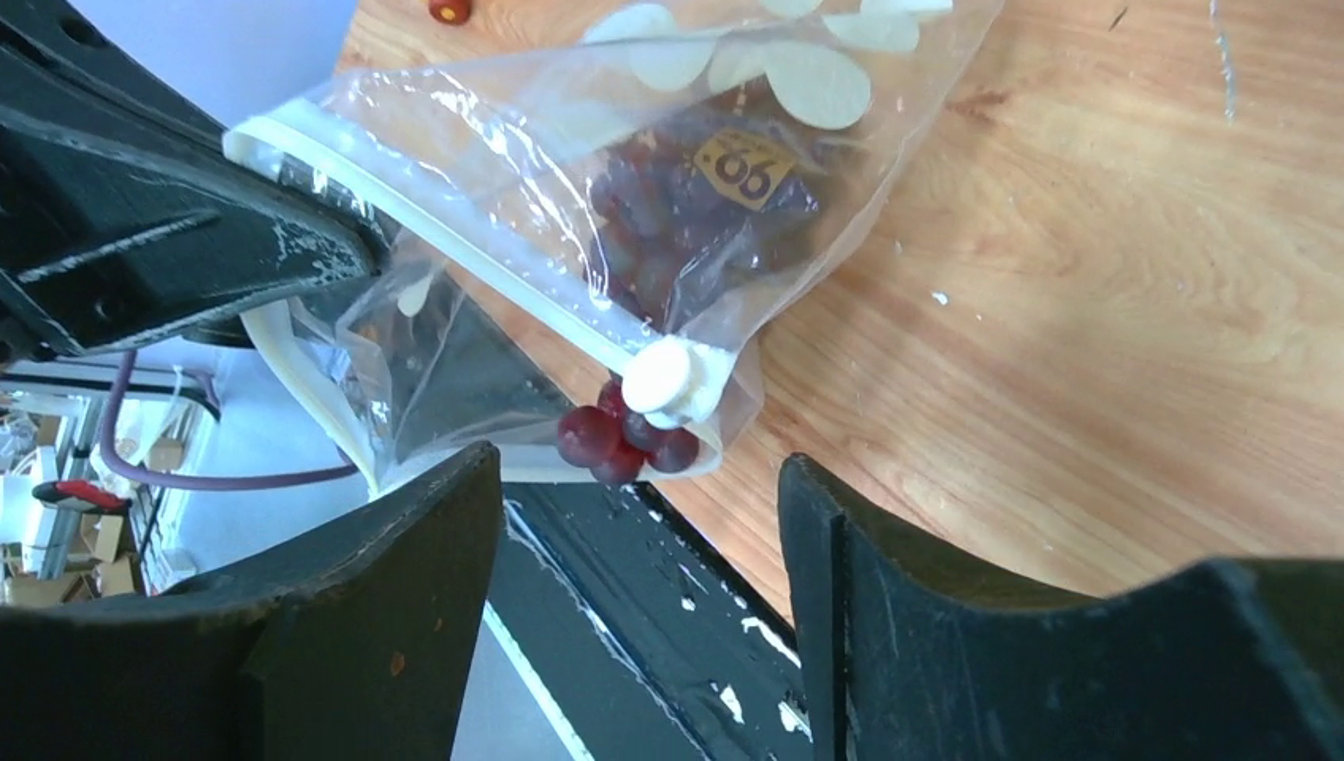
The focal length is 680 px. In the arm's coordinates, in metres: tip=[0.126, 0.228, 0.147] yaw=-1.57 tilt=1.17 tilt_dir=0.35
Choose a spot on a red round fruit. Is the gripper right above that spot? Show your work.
Red round fruit: at (590, 428)
Where the gripper would land: (658, 459)
Offset right in the image: about -0.013 m
Offset up in the image: about 0.007 m
Image right, in the arm's axes = (cos(yaw), sin(yaw)) = (cos(-1.57), sin(-1.57)) = (0.001, -1.000)
Image up, in the arm's axes = (-sin(yaw), cos(yaw)) = (1.000, 0.001)
Move = offset right * image right + offset up * image up = -0.013 * (0.001, -1.000) + 0.007 * (1.000, 0.001) = (0.007, 0.013) m
Goal = tip + move = (0.126, 0.228) + (0.007, 0.013) = (0.133, 0.241) m
Length of the move = sqrt(0.007^2 + 0.013^2) = 0.015 m
Lined up (within 0.02 m)? 0.015 < 0.02, so yes
